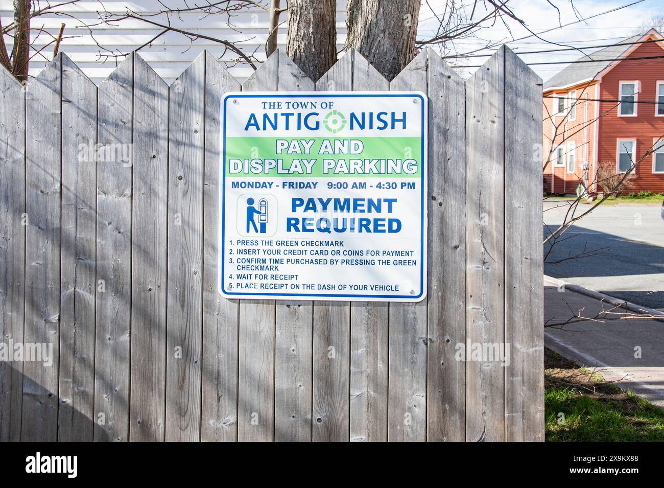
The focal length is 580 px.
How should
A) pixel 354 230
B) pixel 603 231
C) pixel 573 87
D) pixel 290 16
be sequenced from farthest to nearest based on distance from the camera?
pixel 573 87 > pixel 603 231 > pixel 290 16 > pixel 354 230

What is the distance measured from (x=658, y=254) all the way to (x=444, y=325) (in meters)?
13.8

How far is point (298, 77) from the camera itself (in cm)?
326

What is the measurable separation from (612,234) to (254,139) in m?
18.3

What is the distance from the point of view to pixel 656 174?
112 feet

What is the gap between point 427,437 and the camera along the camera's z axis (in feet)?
10.6

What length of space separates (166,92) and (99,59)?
15.9ft

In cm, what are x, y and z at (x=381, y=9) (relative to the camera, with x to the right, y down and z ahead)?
(31, -145, 359)

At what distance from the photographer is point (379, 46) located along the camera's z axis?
3.61 metres

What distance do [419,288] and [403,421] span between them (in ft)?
2.46

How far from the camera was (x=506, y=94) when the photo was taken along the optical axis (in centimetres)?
317

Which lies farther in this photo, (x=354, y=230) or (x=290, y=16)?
(x=290, y=16)

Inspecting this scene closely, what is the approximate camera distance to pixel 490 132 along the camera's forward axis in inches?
125

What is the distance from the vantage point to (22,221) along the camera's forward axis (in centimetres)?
342

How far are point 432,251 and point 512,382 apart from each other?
843mm

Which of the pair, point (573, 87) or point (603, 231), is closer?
point (603, 231)

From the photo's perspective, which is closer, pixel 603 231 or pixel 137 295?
pixel 137 295

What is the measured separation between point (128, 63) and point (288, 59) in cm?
94

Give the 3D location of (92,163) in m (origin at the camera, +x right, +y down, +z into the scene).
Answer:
(-1.39, -0.47, 3.36)

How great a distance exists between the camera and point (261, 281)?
3.25 m

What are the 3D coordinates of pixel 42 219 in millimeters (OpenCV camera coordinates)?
(-1707, -141, 3410)

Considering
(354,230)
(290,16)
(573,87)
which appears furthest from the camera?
(573,87)

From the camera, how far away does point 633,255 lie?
47.6 feet
